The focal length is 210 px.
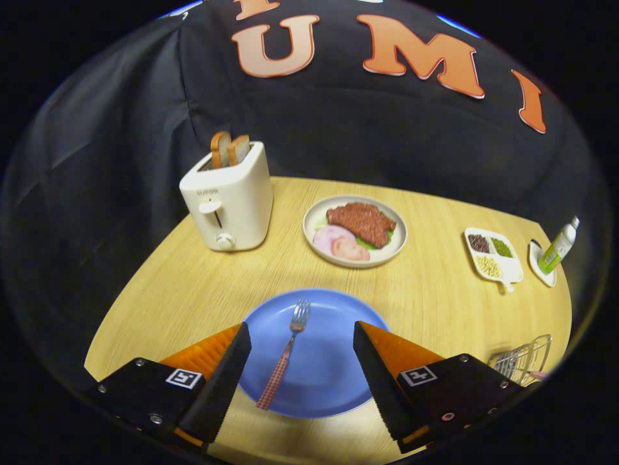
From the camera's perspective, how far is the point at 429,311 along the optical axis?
273mm

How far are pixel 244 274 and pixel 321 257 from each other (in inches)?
5.62

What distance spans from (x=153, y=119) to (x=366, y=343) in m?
0.91

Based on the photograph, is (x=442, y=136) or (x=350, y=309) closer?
(x=350, y=309)

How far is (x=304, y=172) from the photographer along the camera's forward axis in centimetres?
73.2

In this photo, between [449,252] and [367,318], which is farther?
[449,252]

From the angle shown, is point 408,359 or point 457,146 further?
point 457,146

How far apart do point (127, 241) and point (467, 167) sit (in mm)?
1244

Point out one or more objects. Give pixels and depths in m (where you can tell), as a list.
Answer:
- blue plate (322, 368): 0.216 m
- divided dish (493, 255)
- fork (285, 355): 0.221 m
- wire cutlery holder (522, 360)

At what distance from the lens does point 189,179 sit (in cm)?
29.0

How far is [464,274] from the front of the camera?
320mm

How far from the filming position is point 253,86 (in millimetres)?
519

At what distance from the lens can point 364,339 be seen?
0.385 feet

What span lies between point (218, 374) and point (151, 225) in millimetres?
884

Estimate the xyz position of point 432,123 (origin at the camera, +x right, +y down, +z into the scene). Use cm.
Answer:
(34.9, -35.5, 44.0)

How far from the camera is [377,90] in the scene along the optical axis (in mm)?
429

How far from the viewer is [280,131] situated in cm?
63.8

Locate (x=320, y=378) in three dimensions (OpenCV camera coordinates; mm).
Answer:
(16, 209, 204)
